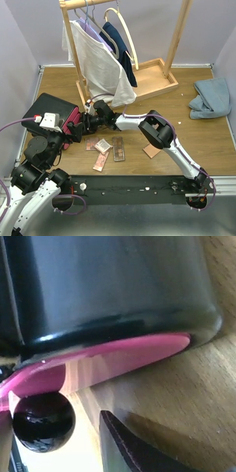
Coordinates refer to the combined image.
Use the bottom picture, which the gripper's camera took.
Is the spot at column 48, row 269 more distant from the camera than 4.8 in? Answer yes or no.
no
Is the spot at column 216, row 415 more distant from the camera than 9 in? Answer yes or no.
no
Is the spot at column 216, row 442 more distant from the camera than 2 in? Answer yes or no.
yes
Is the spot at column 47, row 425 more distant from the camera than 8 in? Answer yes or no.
no
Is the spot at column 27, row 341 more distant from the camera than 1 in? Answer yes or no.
yes
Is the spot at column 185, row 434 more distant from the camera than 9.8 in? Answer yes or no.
no
